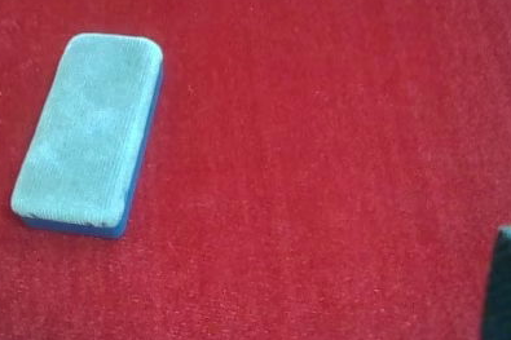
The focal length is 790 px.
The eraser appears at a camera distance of 400 mm.
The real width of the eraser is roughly 56 mm.
